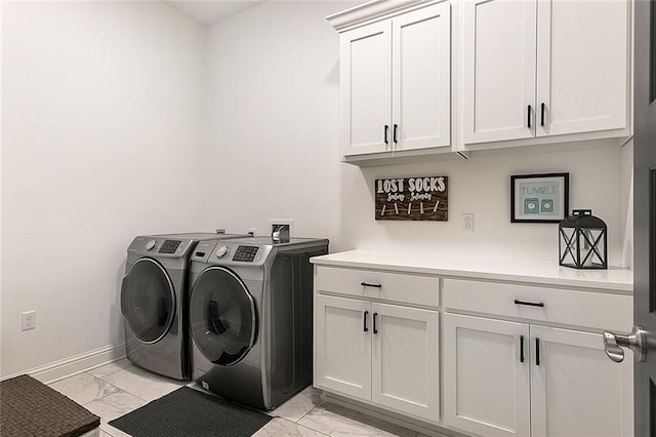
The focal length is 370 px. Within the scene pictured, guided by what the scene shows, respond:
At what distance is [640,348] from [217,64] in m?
3.62

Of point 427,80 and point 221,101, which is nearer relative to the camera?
point 427,80

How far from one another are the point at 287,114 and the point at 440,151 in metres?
1.45

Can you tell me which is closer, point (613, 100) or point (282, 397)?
point (613, 100)

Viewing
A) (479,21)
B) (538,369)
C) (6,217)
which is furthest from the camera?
(6,217)

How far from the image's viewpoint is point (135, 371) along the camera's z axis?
8.62 feet

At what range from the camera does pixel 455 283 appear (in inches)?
68.9

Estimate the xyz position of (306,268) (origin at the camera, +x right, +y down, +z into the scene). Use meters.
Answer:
(-0.14, 0.33, 2.45)

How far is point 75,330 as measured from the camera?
2586 mm

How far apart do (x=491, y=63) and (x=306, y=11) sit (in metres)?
1.66

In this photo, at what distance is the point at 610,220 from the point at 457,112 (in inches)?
37.1

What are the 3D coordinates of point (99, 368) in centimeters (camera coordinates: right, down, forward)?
(-166, 109, 267)

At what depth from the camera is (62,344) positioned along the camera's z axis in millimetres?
2510

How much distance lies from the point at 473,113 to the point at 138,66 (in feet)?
8.61

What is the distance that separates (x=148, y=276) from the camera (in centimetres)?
257

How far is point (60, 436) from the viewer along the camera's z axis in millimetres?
1516

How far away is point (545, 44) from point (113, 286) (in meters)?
3.18

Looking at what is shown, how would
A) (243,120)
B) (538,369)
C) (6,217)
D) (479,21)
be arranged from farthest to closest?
(243,120) → (6,217) → (479,21) → (538,369)

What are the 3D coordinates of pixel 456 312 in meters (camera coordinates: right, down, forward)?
(0.61, 0.45, 1.75)

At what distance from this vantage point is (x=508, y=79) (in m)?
1.82

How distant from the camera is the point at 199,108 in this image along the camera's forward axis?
350cm

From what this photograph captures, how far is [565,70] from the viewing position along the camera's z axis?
5.54 ft

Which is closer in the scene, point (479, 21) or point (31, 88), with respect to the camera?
point (479, 21)
